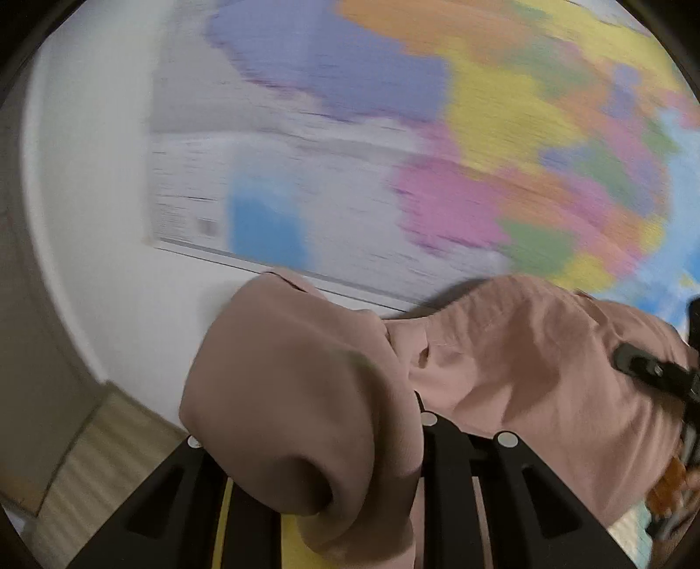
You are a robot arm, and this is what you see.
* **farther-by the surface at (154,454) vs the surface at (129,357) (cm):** 20
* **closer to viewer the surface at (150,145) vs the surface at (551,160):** surface at (551,160)
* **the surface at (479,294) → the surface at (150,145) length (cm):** 42
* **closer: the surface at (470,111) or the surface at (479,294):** surface at (470,111)
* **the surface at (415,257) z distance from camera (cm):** 25
